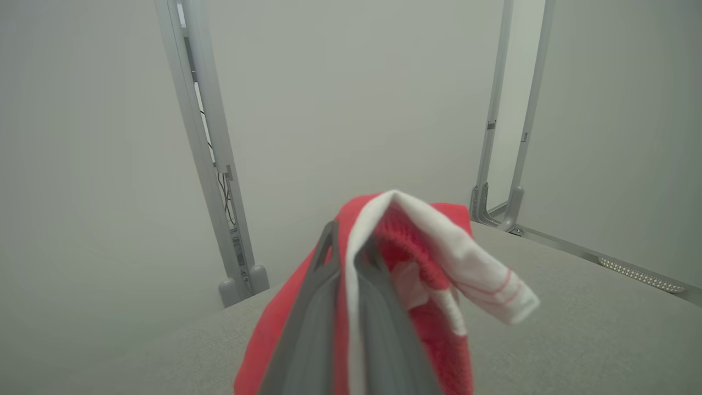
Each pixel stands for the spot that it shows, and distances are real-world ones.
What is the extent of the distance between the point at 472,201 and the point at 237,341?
3.400 feet

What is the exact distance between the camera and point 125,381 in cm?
26.6

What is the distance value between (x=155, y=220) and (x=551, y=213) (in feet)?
3.806

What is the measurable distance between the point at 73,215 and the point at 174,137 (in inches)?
7.96

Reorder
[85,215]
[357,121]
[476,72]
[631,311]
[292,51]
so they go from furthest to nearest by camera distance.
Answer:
[476,72] → [357,121] → [292,51] → [85,215] → [631,311]

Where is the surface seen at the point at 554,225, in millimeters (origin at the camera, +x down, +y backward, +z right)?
(51, -939, 721)

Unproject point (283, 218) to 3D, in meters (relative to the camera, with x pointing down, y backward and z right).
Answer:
(0.017, -0.657, -0.167)

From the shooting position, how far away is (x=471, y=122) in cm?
94.7

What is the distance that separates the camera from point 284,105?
22.46 inches

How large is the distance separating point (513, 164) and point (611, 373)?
3.202 feet

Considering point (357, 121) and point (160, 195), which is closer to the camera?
point (160, 195)

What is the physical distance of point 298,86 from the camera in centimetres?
57.6

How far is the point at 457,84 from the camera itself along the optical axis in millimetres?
848

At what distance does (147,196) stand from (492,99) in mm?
1084

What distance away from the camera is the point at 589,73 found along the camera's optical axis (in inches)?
29.42

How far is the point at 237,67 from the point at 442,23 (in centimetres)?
58.3

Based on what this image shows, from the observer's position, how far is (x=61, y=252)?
418 mm

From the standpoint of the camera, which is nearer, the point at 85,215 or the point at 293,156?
the point at 85,215

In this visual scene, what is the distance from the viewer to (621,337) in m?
0.299

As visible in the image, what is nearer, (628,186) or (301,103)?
(301,103)

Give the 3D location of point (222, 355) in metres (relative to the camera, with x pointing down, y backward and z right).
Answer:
(0.159, -0.292, -0.142)

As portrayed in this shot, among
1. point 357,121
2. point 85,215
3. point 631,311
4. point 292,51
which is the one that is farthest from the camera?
point 357,121

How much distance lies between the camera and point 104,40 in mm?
377
